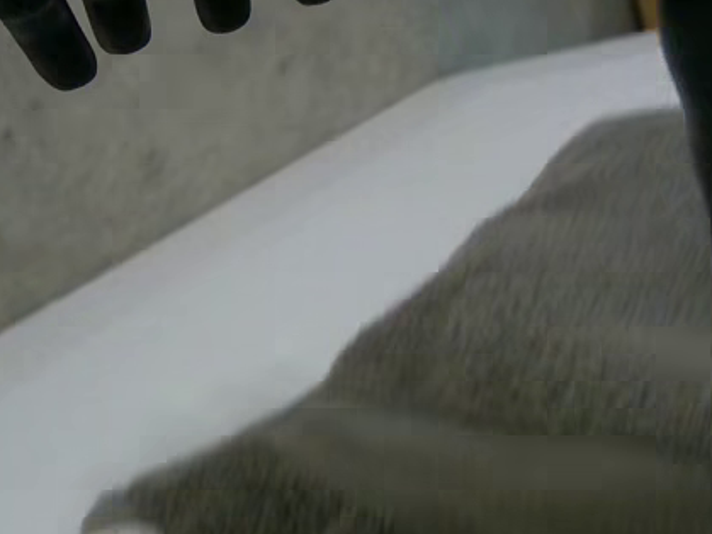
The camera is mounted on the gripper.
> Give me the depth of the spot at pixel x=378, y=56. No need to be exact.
roughly 859 millimeters
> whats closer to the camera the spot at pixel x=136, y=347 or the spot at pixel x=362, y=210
the spot at pixel x=136, y=347
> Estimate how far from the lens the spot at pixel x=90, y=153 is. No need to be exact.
roughly 635 millimeters
